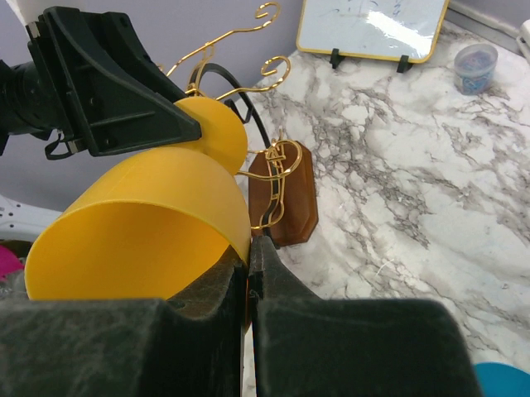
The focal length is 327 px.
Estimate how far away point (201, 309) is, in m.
0.069
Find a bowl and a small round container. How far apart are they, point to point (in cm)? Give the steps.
Bowl: at (141, 239), depth: about 16.2 cm
Small round container: at (476, 66), depth: about 51.2 cm
Difference across the image: about 45.9 cm
Depth difference = 51.2 - 16.2 = 35.0 cm
Straight-line distance = sqrt(difference across the image^2 + depth difference^2) = sqrt(45.9^2 + 35.0^2) = 57.7 cm
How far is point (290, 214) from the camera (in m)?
0.594
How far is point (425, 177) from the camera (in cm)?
52.7
